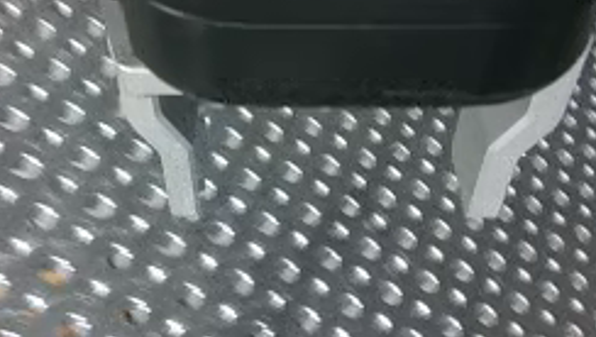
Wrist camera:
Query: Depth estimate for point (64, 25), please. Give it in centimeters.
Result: 29.2 cm
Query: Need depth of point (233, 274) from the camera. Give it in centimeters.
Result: 26.5 cm
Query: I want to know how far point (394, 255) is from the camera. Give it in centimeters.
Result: 30.2 cm
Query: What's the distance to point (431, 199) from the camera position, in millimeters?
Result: 327 mm
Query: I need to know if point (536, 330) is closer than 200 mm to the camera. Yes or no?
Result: No
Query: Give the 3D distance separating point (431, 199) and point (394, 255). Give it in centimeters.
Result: 3.8 cm
